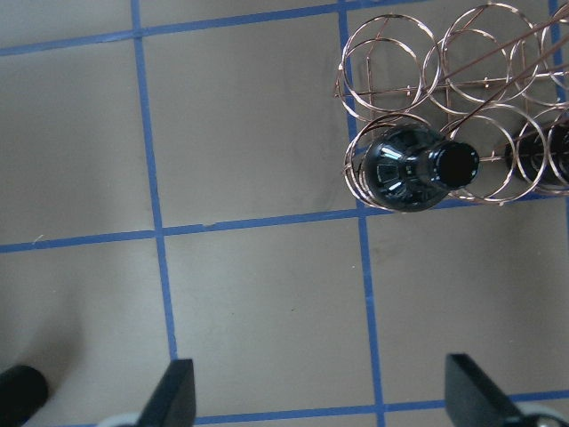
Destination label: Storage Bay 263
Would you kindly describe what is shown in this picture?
A copper-coloured rack of circular rings holds a dark bottle with a black cap on a pale surface divided by blue lines, with dark blurred shapes along the bottom edge.
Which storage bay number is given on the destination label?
The label gives storage bay 263.
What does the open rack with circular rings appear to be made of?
Metal wire.
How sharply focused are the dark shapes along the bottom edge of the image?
Blurred and out of focus.
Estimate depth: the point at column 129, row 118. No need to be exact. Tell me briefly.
Depth: 49 centimetres.
